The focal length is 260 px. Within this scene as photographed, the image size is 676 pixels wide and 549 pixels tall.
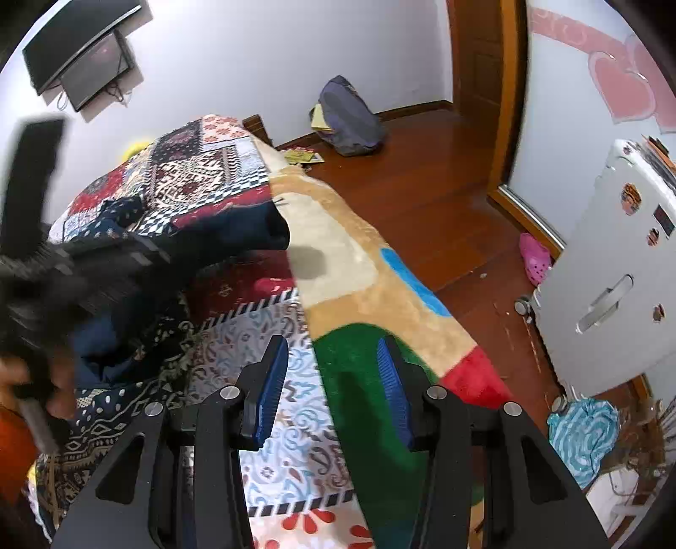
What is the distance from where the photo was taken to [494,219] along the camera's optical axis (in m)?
0.876

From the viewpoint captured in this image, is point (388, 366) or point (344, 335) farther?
point (344, 335)

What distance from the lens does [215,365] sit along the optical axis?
0.607 ft

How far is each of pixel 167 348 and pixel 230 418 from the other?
0.531ft

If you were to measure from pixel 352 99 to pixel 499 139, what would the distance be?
0.831 meters

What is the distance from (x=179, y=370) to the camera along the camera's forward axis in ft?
0.594

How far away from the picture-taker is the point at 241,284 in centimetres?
23.2

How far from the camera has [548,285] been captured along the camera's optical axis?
0.501 meters

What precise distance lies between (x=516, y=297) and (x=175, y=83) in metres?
1.791

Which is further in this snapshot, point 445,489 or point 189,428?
point 189,428

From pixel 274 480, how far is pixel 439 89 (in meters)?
2.208

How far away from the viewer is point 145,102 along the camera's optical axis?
87.6cm

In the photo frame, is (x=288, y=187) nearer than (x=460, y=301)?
Yes

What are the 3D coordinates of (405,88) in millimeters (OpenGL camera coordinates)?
(524, 1318, -1390)

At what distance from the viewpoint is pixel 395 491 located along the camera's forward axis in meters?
0.118

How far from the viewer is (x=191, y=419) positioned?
0.066 meters

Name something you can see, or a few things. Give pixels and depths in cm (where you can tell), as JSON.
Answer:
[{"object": "teal cloth", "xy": [583, 435]}, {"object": "plush blanket", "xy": [350, 262], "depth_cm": 25.9}, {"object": "wooden floor", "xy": [443, 203], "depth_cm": 98.1}, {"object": "white fridge", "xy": [612, 274]}, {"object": "bedcover", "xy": [287, 444], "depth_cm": 14.0}, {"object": "pink shoe", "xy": [534, 257], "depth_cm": 69.8}]

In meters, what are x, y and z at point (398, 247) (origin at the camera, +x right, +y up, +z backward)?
(0.245, 0.114, -0.905)
